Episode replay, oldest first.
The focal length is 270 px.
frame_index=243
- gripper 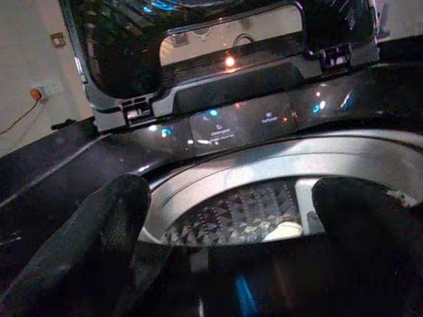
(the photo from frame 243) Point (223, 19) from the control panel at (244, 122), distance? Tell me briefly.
15.9 centimeters or so.
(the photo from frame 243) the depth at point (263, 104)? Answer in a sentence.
Its depth is about 44.1 centimeters.
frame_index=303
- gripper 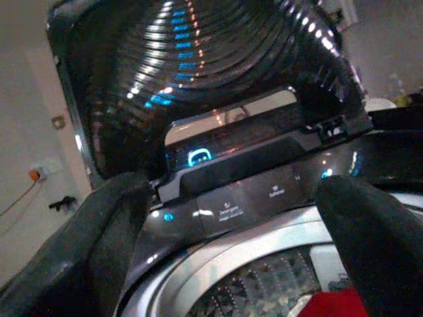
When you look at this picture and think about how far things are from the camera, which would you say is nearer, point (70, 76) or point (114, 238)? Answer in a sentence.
It looks like point (114, 238) is nearer.
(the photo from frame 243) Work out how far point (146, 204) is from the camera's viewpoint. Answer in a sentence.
The camera is 10.0 centimeters from point (146, 204).
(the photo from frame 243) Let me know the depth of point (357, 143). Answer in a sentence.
I'd estimate 44.2 centimeters.
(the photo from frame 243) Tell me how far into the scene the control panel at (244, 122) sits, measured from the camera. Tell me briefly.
44.8 centimeters or so.
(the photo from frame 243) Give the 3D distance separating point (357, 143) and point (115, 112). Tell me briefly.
About 39.2 centimeters, straight-line.
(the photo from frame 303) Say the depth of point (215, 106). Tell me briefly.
Approximately 40.9 centimeters.
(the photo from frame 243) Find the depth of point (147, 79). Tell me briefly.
40.4 centimeters from the camera.
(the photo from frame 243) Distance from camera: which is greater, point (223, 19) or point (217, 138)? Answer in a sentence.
Point (217, 138) is farther.
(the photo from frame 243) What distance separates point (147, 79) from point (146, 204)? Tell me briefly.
About 34.1 centimeters, straight-line.
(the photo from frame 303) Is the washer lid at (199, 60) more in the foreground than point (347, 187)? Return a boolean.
False
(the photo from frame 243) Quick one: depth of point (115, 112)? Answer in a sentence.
It's roughly 41.6 centimeters from the lens.
